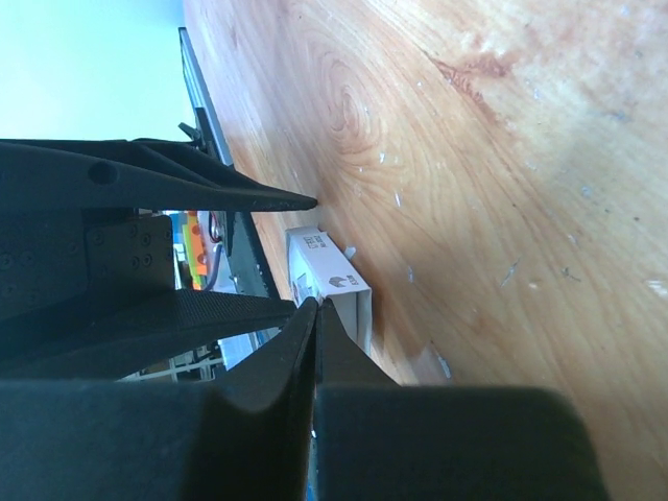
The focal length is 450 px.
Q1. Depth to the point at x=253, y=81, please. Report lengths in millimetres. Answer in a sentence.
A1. The distance from the camera to the point at x=253, y=81 is 275 millimetres.

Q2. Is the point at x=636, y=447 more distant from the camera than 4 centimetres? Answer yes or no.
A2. yes

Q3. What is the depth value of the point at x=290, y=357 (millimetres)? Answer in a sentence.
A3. From where the picture was taken, the point at x=290, y=357 is about 92 millimetres away.

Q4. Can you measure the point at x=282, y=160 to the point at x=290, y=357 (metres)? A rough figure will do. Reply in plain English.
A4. Straight-line distance, the point at x=282, y=160 to the point at x=290, y=357: 0.16 metres.

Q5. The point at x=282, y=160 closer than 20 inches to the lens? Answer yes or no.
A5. yes

